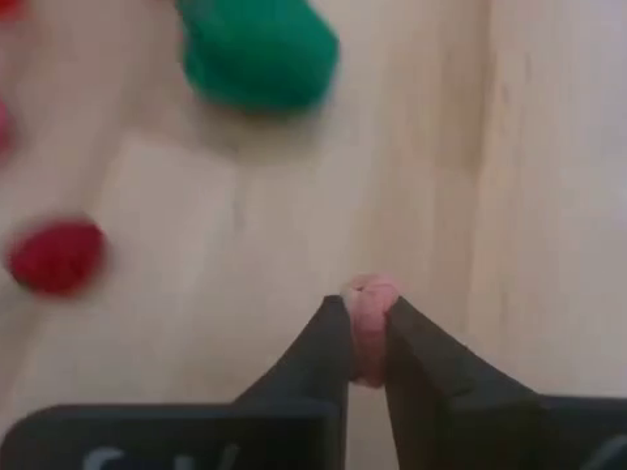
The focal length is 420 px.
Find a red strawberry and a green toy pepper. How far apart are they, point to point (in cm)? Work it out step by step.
Red strawberry: pixel (58, 256), depth: about 11.8 cm
Green toy pepper: pixel (260, 43), depth: about 12.9 cm
Gap in the image plane: about 8.5 cm
Depth gap = 12.9 - 11.8 = 1.1 cm
Straight-line distance = sqrt(gap in the image plane^2 + depth gap^2) = sqrt(8.5^2 + 1.1^2) = 8.6 cm
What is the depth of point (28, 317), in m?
0.128
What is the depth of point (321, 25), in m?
0.144
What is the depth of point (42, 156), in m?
0.144
